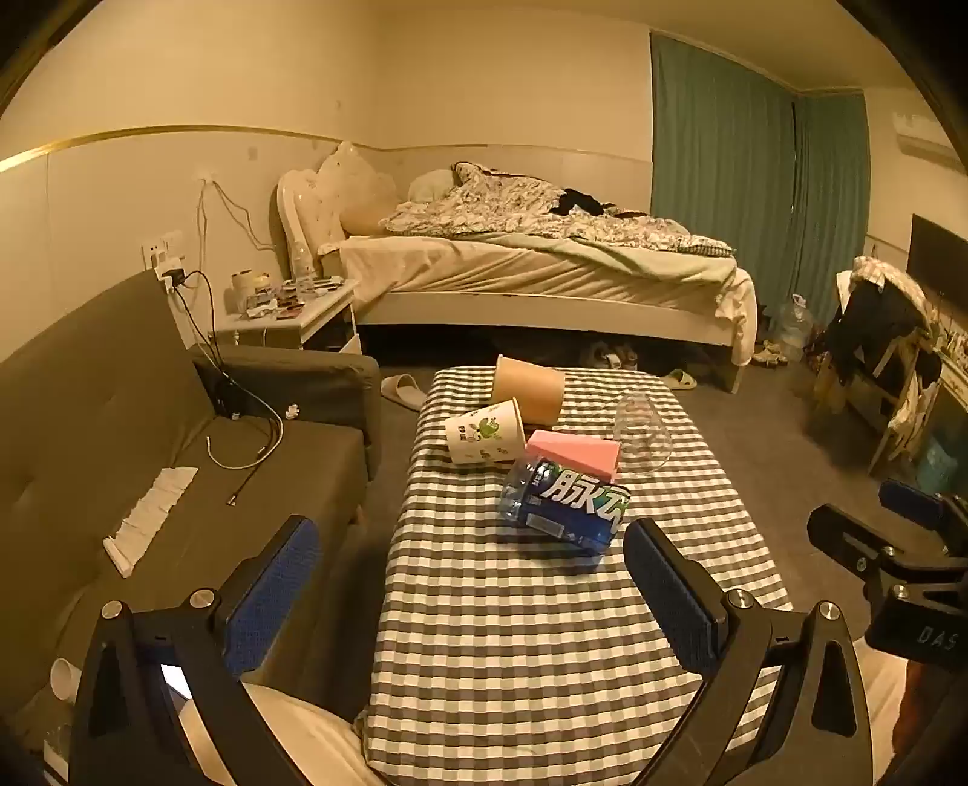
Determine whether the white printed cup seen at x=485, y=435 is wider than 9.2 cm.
No
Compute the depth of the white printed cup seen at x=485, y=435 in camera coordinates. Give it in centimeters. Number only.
38.6
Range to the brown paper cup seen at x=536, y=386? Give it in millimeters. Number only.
442
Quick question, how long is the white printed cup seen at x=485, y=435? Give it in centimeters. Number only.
8.0
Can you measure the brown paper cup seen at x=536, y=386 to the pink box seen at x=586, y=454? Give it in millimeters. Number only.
119
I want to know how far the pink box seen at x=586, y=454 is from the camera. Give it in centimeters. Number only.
35.5
